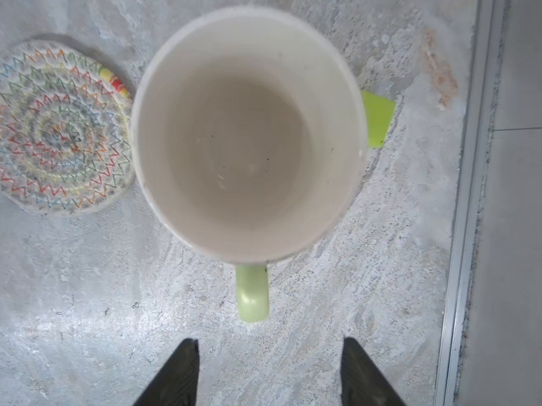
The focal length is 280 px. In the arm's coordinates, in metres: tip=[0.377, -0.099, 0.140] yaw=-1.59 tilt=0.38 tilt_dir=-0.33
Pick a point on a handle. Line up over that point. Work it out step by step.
Handle: pixel (250, 275)
Spot straight below the gripper: (258, 306)
Offset right in the picture ≈ -0.003 m
Offset up in the picture ≈ 0.014 m
Picture right, in the arm's axes = (cos(yaw), sin(yaw)) = (cos(-1.59), sin(-1.59)) = (-0.019, -1.000)
Picture up, in the arm's axes = (-sin(yaw), cos(yaw)) = (1.000, -0.019)
Move = offset right · picture right + offset up · picture up = -0.003 · (-0.019, -1.000) + 0.014 · (1.000, -0.019) = (0.014, 0.003) m
Goal = tip + move = (0.377, -0.099) + (0.014, 0.003) = (0.391, -0.096) m
Length of the move = √(0.014² + 0.003²) = 0.014 m
Already lined up (within 0.02 m)? 0.014 < 0.02, so yes
